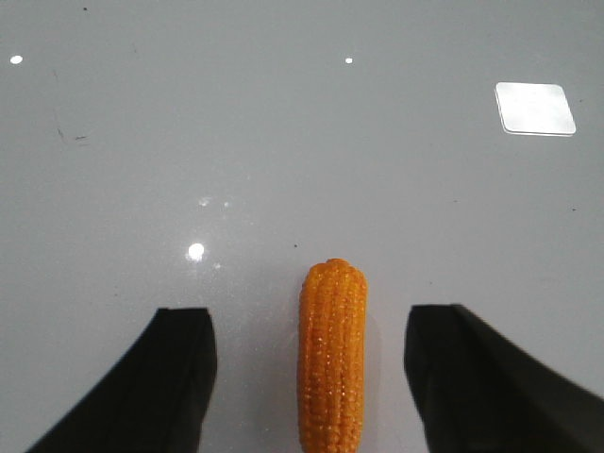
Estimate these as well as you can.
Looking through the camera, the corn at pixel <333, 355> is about 28 cm away.
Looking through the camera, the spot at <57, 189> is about 41 cm away.
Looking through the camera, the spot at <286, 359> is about 32 cm away.
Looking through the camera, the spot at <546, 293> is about 35 cm away.
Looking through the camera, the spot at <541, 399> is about 7 cm away.
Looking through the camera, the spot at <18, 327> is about 34 cm away.
